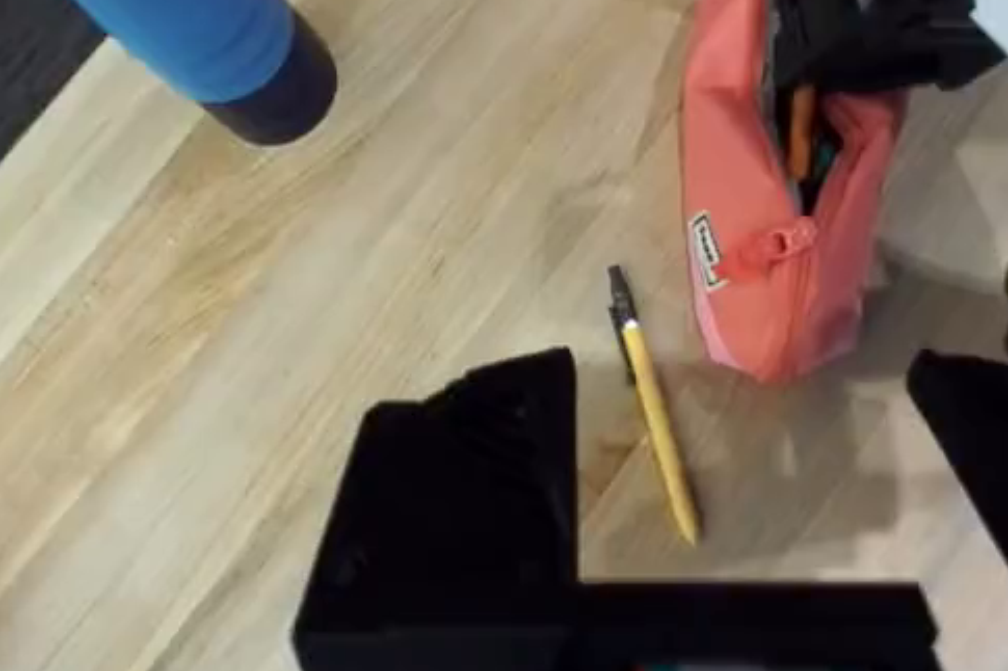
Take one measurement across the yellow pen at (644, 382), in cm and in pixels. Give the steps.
True size ~ 14.7 cm
Opposite edges: (610, 269), (693, 543)
Size in the image = sqrt((693 - 610)**2 + (543 - 269)**2) = 286 px
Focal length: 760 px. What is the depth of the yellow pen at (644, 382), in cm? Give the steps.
Distance from the camera = focal length * true size / size in the image = 760 * 14.7 / 286 = 39.1 cm
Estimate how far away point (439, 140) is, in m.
0.43
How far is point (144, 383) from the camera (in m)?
0.42
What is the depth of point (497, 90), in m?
0.43
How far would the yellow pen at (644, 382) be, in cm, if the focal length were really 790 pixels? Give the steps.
Distance from the camera = focal length * true size / size in the image = 790 * 14.7 / 286 = 40.6 cm
